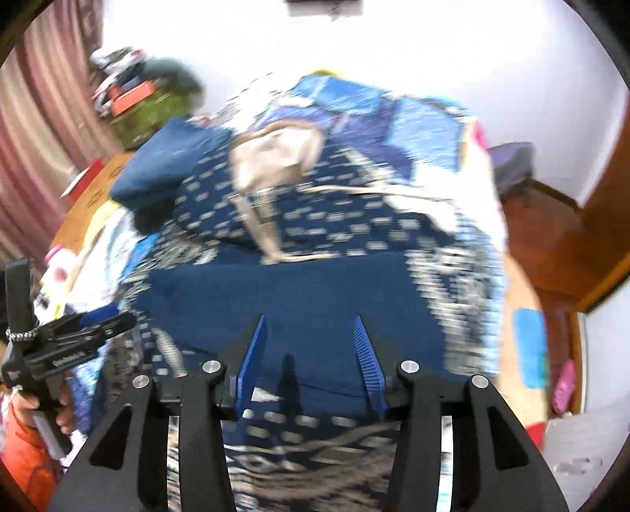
the surface at (172,342) observed depth (millimetres) ... 226
spatial distance the surface at (158,323) to the surface at (172,342) (millimetres) ... 37
the surface at (274,69) depth (from camera) (millimetres) ... 1112
straight-line distance the surface at (274,69) to the surface at (202,394) (millimetres) ... 1590
farther from lens, the surface at (137,163) or the surface at (272,375) ... surface at (137,163)
the surface at (202,394) depth (from camera) (millimetres) ... 61
the surface at (267,202) camera depth (millimetres) ... 270
